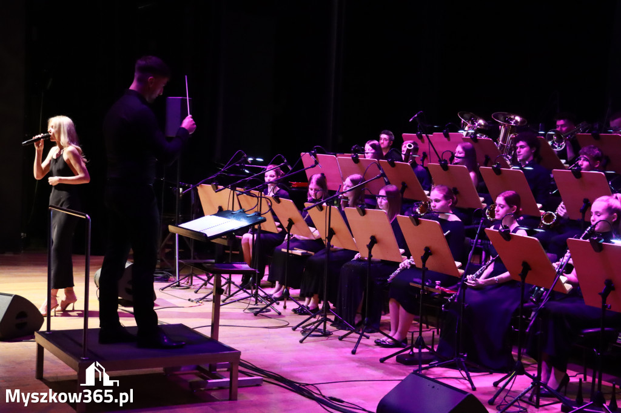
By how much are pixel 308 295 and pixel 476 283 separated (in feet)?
6.17

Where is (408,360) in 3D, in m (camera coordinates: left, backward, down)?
(-0.68, -4.75, 1.06)

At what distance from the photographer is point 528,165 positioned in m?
6.44

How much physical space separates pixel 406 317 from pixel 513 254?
1362mm

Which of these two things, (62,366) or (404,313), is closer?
(62,366)

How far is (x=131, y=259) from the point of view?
8297 mm

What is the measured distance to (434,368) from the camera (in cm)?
470

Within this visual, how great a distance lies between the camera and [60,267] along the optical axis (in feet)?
17.3

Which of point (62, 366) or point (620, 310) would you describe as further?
point (62, 366)

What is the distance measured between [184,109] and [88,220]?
4034 millimetres

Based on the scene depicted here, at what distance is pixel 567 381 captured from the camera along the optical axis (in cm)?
424

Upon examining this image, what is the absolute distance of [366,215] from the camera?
5016 mm

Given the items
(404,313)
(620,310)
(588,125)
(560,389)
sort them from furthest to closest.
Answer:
1. (588,125)
2. (404,313)
3. (560,389)
4. (620,310)

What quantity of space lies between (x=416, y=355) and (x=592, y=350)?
119 centimetres

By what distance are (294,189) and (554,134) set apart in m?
2.89

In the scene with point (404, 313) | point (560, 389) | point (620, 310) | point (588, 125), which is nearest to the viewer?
point (620, 310)

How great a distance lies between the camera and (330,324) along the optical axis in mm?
5836

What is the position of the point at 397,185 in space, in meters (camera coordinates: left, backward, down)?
(-0.81, -6.43, -0.19)

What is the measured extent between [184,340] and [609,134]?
4.72m

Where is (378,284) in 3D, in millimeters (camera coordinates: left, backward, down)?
(-544, -5500, 621)

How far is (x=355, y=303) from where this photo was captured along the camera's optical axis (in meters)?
5.64

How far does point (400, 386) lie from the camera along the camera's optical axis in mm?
3283

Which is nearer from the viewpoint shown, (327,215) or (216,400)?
(216,400)
